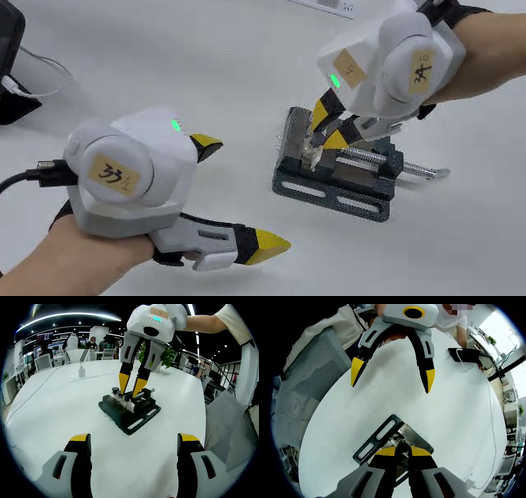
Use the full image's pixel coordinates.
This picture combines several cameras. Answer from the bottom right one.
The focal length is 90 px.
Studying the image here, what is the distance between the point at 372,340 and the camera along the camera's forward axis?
100 mm

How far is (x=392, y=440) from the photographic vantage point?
0.481ft

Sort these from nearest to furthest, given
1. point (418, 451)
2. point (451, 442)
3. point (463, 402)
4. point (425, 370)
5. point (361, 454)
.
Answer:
point (418, 451) → point (425, 370) → point (361, 454) → point (451, 442) → point (463, 402)

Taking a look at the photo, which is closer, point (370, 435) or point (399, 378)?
point (370, 435)

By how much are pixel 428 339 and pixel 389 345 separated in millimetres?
169

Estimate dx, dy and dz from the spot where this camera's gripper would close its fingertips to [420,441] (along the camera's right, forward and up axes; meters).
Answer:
(0.033, 0.021, -0.004)

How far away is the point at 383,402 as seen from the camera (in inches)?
7.68

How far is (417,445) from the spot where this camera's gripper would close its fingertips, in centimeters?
3.2

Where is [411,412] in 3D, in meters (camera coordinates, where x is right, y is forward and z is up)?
(0.024, 0.199, -0.016)

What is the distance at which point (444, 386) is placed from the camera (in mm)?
227

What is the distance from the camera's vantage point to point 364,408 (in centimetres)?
18.6

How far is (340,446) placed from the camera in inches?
6.24

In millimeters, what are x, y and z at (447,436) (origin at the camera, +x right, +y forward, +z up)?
(125, 198, -83)

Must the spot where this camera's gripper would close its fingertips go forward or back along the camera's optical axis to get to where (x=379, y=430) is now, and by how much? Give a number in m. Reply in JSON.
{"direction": "forward", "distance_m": 0.053}

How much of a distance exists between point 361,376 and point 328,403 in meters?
0.12

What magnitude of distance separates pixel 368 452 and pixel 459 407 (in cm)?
28.0

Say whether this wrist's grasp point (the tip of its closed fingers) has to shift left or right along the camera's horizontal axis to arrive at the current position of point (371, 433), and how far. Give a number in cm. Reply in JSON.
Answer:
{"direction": "left", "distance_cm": 7.0}

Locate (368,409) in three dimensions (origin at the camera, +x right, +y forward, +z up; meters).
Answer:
(-0.075, 0.187, -0.008)

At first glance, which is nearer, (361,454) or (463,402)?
(361,454)

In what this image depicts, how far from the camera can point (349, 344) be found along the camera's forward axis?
0.588 ft

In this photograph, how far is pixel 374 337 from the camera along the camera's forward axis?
0.10 metres

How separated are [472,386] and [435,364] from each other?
18.7cm

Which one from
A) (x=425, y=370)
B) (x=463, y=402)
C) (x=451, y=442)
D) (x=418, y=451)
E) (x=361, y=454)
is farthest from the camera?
(x=463, y=402)

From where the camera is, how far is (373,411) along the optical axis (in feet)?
0.62

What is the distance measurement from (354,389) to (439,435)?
0.25m

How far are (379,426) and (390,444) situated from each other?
57 millimetres
